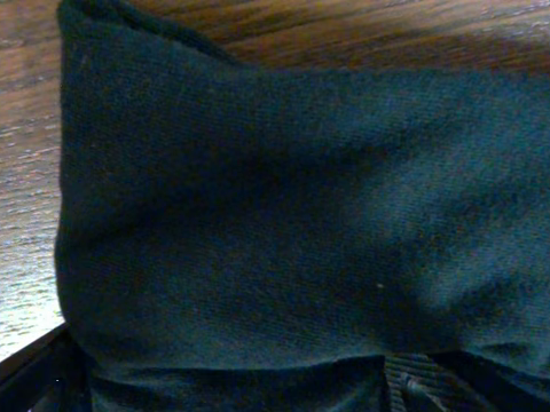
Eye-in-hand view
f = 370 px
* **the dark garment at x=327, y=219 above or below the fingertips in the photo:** above
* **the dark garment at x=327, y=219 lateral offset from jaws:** right 0.7 in
